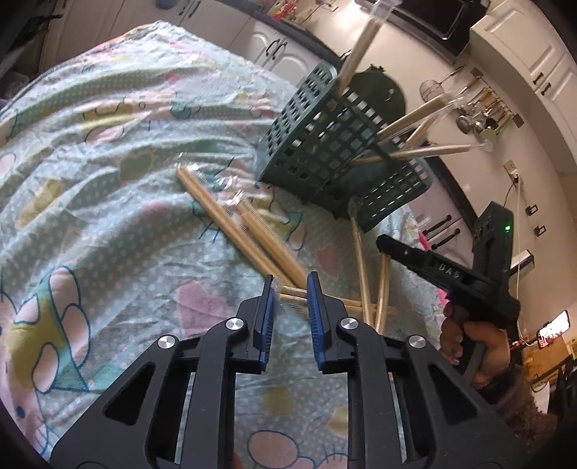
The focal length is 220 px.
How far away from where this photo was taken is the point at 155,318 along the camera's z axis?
92 mm

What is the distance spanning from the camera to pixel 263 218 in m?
0.18

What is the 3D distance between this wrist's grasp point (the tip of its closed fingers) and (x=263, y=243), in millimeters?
44

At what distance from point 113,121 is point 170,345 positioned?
0.595 feet

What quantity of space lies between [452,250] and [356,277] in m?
0.67

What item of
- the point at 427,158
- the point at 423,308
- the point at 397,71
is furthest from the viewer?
the point at 397,71

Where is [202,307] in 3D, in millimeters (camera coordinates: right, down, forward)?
(-47, 43, 112)

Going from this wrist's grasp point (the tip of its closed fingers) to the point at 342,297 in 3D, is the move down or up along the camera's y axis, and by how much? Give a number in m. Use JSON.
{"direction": "down", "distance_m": 0.026}

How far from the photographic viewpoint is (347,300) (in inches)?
7.16

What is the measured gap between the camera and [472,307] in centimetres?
13.7

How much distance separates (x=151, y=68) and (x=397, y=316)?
0.44 m

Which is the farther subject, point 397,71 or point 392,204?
point 397,71

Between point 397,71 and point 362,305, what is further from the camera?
point 397,71

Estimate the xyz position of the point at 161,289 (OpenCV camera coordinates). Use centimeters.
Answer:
(-6.7, 3.1, 10.2)

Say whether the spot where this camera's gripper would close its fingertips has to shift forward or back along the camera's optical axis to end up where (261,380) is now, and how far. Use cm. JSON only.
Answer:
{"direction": "back", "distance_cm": 2.4}

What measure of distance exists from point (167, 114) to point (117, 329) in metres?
0.19

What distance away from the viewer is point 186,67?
0.784 ft

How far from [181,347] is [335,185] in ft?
0.67

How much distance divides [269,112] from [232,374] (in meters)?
0.34

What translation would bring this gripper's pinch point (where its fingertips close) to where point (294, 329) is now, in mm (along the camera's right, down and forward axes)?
(5, 33, 10)

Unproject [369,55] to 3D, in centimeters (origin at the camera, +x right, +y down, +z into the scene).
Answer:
(54.9, -118.1, 108.1)

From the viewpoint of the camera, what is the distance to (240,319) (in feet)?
0.26

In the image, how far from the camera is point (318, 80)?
163 millimetres

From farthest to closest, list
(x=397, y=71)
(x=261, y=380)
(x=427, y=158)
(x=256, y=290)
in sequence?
(x=397, y=71) > (x=427, y=158) > (x=256, y=290) > (x=261, y=380)

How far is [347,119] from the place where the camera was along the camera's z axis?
0.16 m

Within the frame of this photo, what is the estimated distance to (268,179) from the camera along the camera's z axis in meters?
0.21

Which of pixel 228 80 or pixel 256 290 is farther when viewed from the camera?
pixel 228 80
